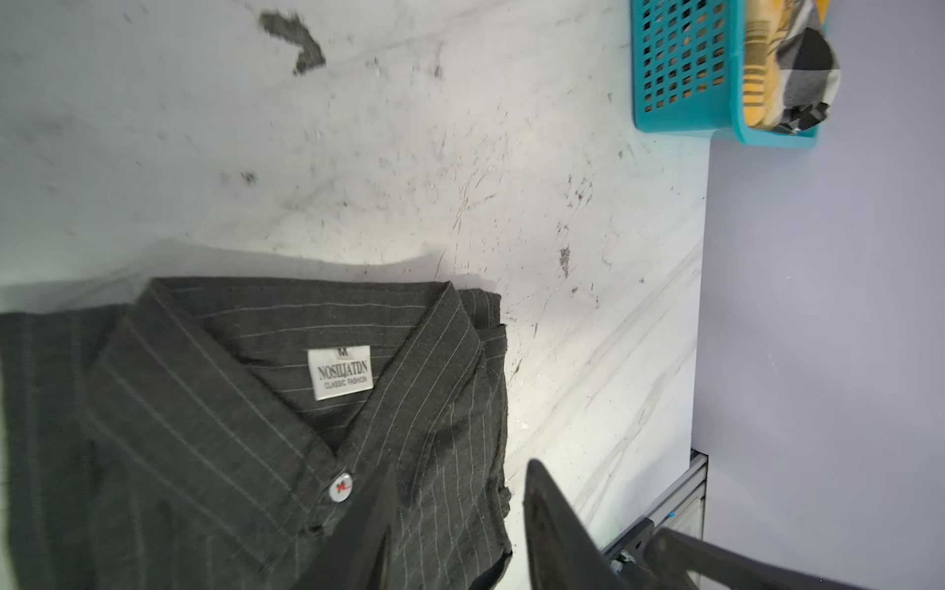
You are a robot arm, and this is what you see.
the white label seen at column 339, row 367 how wide
=> 1.2 inches.
Which has the larger distance to the camera, the dark pinstriped shirt seen at column 178, row 449 or the teal basket seen at column 687, row 35?
=> The teal basket.
i need the depth for the white label seen at column 339, row 367
=> 6.6 inches.
